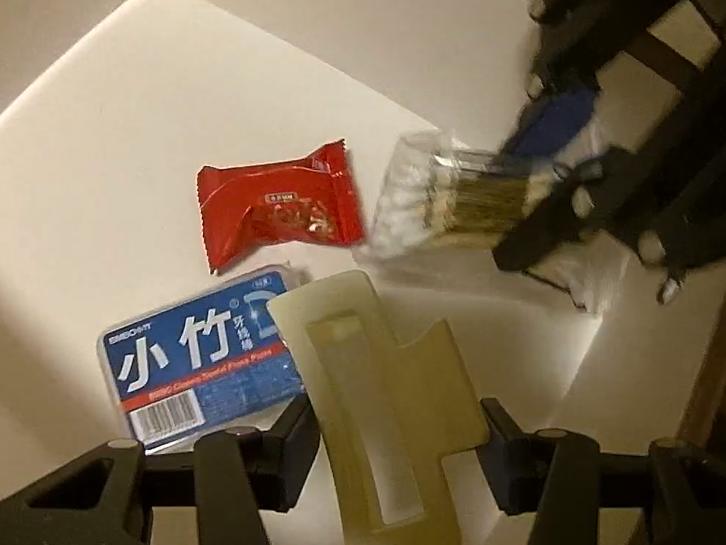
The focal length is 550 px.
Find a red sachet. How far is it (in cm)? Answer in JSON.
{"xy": [280, 208], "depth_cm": 21.9}
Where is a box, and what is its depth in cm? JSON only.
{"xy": [46, 51], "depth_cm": 24.6}
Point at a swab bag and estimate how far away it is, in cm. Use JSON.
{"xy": [448, 197], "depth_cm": 17.1}
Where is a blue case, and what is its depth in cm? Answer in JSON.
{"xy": [196, 362], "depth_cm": 18.7}
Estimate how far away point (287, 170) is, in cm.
22.5
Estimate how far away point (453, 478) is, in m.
0.22
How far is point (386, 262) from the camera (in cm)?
24.5
